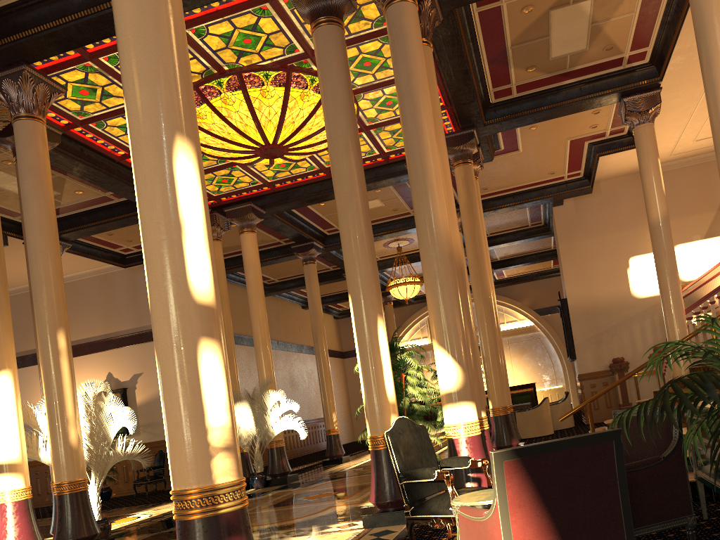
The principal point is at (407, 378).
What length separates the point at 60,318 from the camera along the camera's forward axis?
7356 mm

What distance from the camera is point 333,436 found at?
52.4ft

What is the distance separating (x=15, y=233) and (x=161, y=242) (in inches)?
474

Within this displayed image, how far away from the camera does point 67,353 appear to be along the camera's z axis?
738cm

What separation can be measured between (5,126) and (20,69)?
4.53 ft

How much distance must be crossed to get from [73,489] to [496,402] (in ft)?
21.7

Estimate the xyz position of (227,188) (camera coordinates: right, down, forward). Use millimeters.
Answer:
(-3753, -3906, 12511)

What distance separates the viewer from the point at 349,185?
21.1 ft

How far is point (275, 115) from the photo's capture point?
9069 mm

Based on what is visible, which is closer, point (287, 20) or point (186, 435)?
point (186, 435)

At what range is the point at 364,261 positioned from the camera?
21.0ft

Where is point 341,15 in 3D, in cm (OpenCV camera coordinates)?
(-78, -394, 663)

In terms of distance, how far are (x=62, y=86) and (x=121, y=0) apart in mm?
5801

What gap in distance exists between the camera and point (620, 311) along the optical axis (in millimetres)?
16025

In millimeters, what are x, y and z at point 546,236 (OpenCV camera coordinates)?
(4365, -4549, 19539)

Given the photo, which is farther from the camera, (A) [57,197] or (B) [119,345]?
(B) [119,345]

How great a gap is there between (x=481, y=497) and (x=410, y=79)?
182 inches

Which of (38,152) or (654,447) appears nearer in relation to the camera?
(654,447)

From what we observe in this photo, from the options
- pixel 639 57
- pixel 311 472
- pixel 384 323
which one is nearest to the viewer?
pixel 384 323

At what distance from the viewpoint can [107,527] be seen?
7.97m

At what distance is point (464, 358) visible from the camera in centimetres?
619

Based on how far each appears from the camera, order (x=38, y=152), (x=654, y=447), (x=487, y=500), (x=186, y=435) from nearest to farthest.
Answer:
(x=186, y=435)
(x=487, y=500)
(x=654, y=447)
(x=38, y=152)

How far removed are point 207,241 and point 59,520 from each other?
18.1ft
